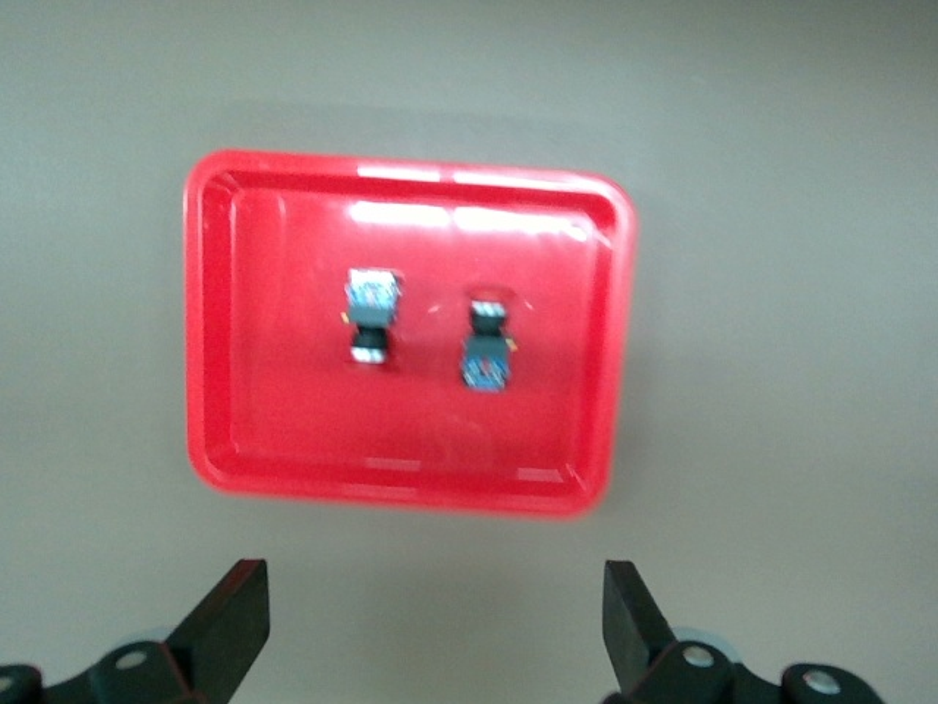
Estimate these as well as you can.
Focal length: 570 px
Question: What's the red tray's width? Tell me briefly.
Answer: 33.2 centimeters

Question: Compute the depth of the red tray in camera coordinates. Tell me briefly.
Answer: Around 46.7 centimeters.

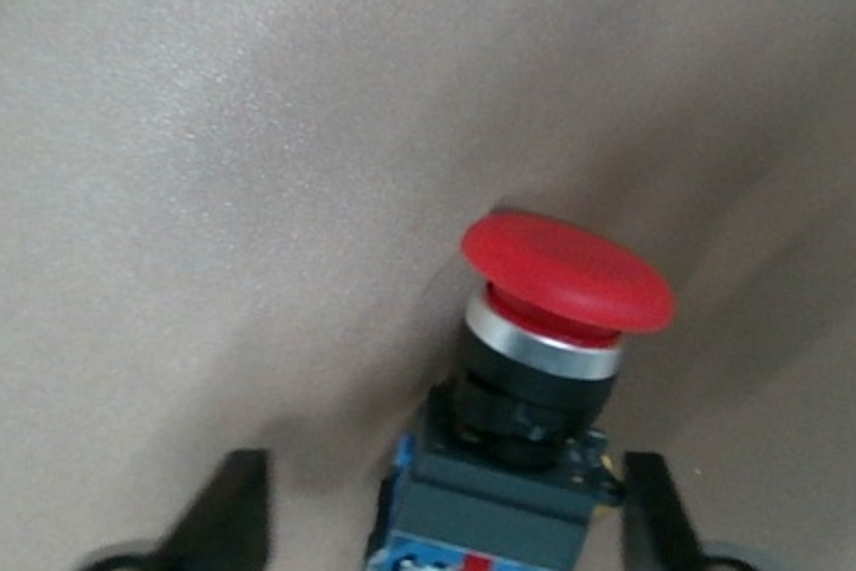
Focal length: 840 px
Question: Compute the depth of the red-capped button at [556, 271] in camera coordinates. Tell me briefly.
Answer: Around 13.6 centimeters.

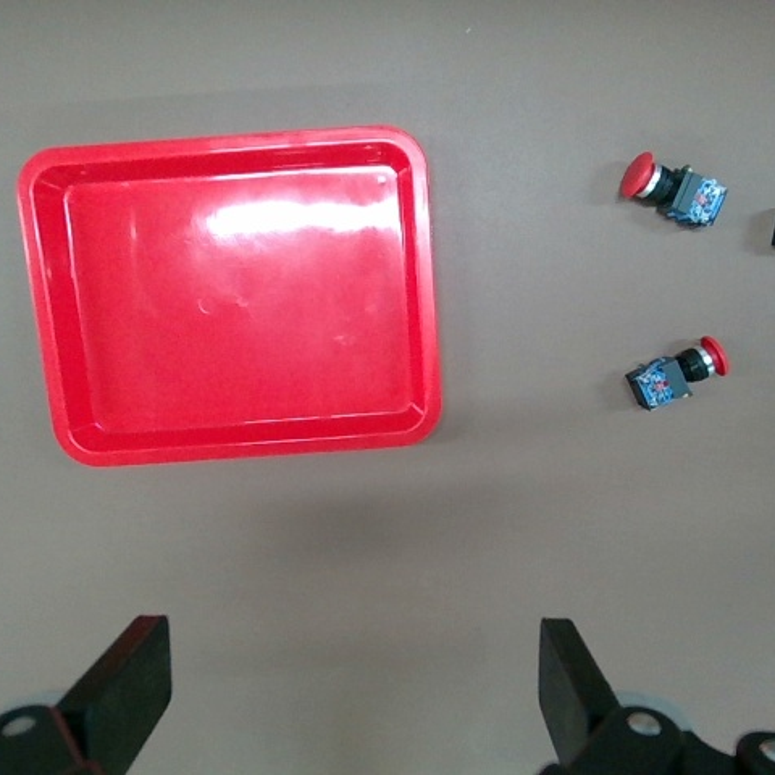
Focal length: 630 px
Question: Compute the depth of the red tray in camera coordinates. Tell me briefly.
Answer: Around 54.2 centimeters.

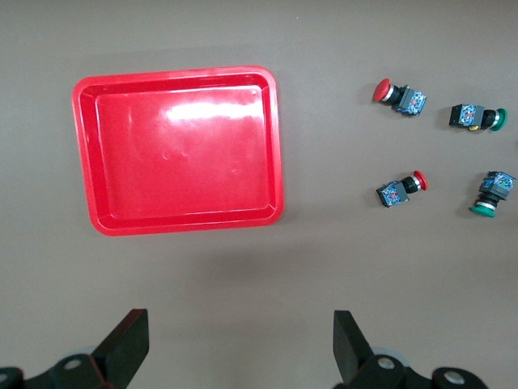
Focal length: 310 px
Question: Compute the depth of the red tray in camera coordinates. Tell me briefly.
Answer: Around 54.3 centimeters.

